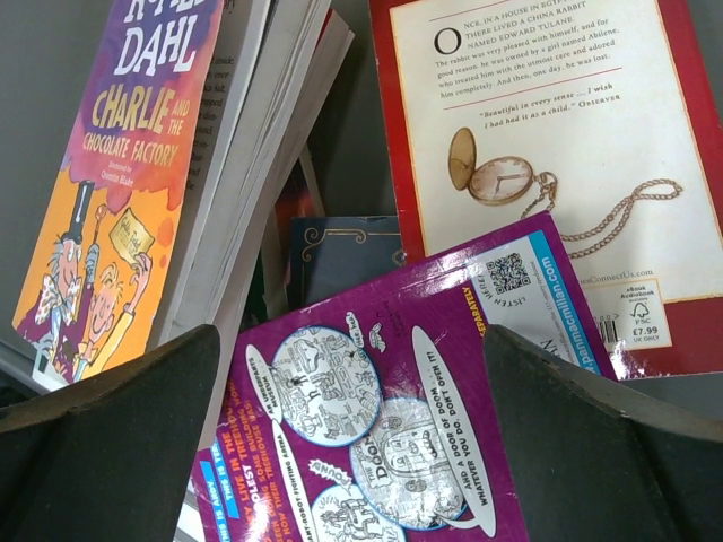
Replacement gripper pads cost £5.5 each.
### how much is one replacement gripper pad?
£5.5 each

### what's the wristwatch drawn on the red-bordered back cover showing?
It's not a wristwatch, it's a pocket watch on a chain.

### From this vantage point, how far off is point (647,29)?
179 mm

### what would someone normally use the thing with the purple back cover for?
It's a book, so it's for reading.

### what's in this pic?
A wrist-camera view of several children's books lying on a grey surface, with dark gripper fingers at the bottom edge.

